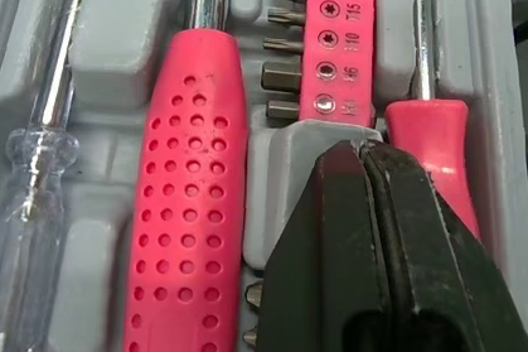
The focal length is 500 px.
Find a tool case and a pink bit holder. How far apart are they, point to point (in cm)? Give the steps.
Tool case: pixel (115, 44), depth ~ 10.5 cm
Pink bit holder: pixel (340, 32), depth ~ 11.5 cm
Offset across the image ~ 4.9 cm
Depth offset = 11.5 - 10.5 = 1.0 cm
Straight-line distance = sqrt(offset across the image**2 + depth offset**2) = sqrt(4.9**2 + 1.0**2) = 5.0 cm
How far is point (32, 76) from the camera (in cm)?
10.0
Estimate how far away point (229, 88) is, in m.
0.103
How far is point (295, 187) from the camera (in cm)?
10.1
